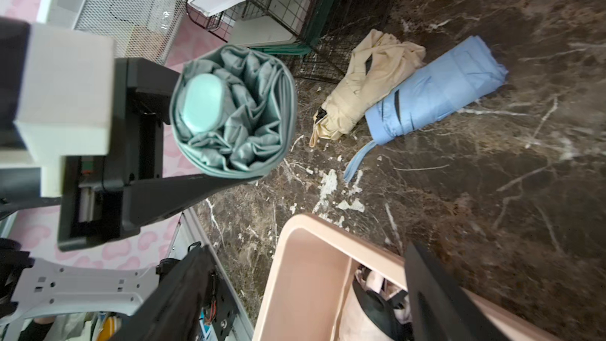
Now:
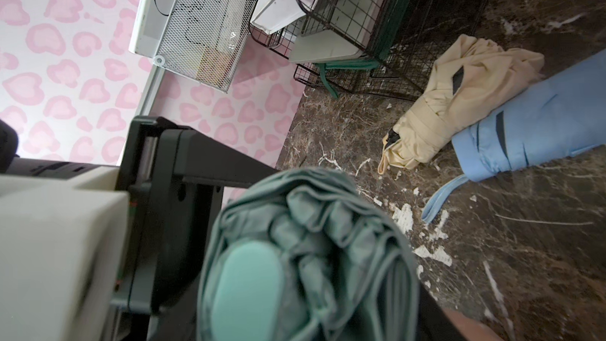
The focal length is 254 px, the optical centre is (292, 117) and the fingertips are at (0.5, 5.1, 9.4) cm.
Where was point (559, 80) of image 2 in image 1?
[432, 66]
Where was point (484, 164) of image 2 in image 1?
[386, 130]
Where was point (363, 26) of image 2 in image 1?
[296, 16]
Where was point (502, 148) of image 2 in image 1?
[398, 117]
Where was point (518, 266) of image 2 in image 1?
[406, 202]
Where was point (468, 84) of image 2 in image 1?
[375, 68]
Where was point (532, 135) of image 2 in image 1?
[415, 107]
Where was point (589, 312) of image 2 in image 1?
[444, 223]
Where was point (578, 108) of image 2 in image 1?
[441, 86]
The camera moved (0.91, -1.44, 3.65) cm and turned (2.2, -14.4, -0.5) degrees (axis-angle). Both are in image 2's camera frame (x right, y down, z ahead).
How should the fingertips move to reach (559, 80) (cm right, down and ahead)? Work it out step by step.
In image 1: (432, 66)
Lens distortion: small
With the camera's turn undone = (432, 66) rotated by (-2.2, 14.4, 0.5) degrees = (530, 69)
Shift in x = 530 - 559 = -29 px
Pixels from centre = 530 - 292 = 238 px
Depth = (focal length × move right - pixels from centre × move ahead) / shift = (254 × 0.91 - 238 × 3.65) / (-29) = (231.14 - 868.7) / (-29) = -637.56 / (-29) = 22.0 cm
Right of the camera ≈ 23.2 cm
Down from the camera ≈ -3.0 cm
From the fingertips = (right, down, depth) - fingertips = (23.2, -3.0, 22.0) - (0.5, 5.1, 9.4) = (22.7, -8.1, 12.6) cm
Would the fingertips close on that exact spot? no
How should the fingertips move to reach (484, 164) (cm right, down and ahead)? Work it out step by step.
In image 1: (386, 130)
Lens distortion: small, but non-square pixels can throw off triangulation
Depth ≈ 25.6 cm
Right of the camera ≈ 19.4 cm
Down from the camera ≈ 4.5 cm
From the fingertips = (right, down, depth) - fingertips = (19.4, 4.5, 25.6) - (0.5, 5.1, 9.4) = (18.9, -0.6, 16.2) cm
Would the fingertips close on that exact spot? no
